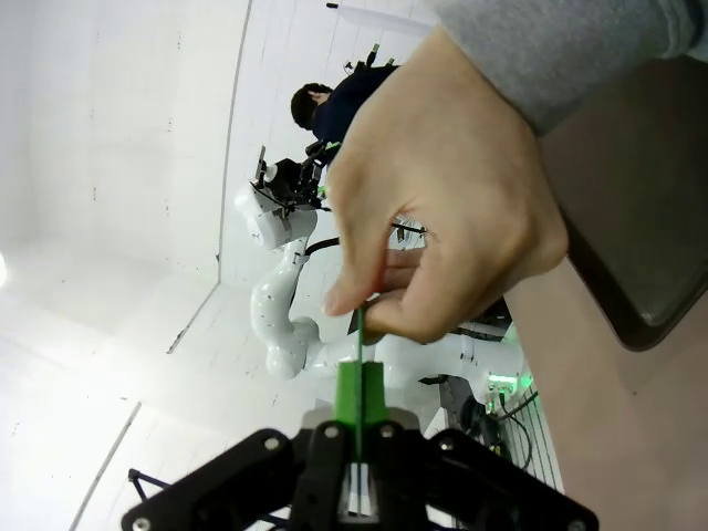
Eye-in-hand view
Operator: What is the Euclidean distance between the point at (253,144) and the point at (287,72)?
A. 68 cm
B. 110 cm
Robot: A
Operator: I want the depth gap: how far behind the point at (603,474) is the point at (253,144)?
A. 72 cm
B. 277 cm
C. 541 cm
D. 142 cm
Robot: B
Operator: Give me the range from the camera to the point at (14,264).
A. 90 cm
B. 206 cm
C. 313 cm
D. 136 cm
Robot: C
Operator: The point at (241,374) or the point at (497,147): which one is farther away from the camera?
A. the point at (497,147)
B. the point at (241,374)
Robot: B
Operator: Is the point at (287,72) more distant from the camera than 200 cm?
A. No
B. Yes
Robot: B
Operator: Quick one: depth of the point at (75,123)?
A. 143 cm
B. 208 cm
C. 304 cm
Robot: C
